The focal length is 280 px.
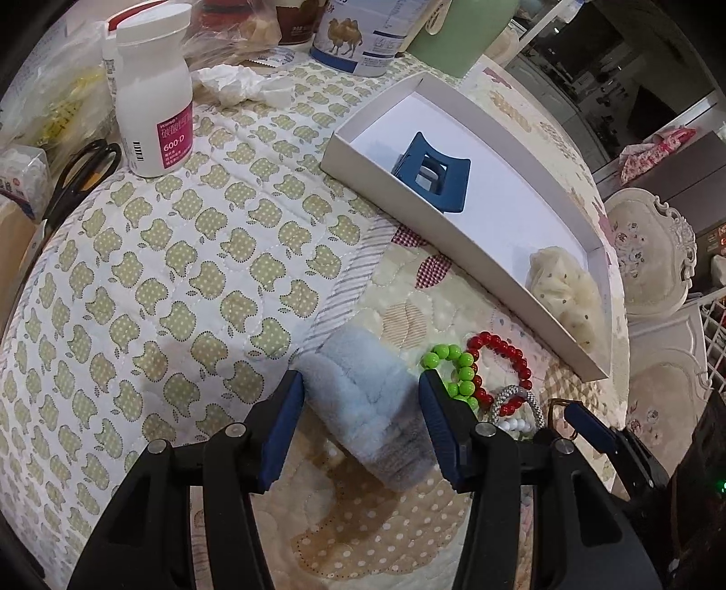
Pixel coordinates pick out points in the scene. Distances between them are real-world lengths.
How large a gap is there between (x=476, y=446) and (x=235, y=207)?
0.543 ft

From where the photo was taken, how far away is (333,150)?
0.154 metres

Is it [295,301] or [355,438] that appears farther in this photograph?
[295,301]

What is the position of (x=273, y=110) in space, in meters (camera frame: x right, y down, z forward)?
(-0.072, -0.155, 0.176)

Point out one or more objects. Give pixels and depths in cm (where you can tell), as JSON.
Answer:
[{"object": "fluffy pale-blue scrunchie", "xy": [367, 408], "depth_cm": 11.4}, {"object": "quilted tablecloth", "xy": [181, 282], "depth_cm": 12.4}, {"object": "white pill bottle", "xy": [151, 91]}]

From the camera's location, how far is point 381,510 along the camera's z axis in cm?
12.8

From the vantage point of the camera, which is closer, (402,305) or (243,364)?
(243,364)

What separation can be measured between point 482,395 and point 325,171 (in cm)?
18.3

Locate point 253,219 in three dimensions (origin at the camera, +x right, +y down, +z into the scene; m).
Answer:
(-0.064, -0.049, 0.149)

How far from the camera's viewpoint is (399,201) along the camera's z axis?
165 millimetres

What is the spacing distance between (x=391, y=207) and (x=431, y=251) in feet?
0.138

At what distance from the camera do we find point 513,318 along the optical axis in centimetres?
20.4

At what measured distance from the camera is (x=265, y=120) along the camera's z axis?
170 millimetres

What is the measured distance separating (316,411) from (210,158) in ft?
0.554

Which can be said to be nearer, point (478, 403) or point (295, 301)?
point (295, 301)

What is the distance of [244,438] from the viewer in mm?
70

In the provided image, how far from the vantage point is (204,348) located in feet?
0.398

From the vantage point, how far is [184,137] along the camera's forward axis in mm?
122
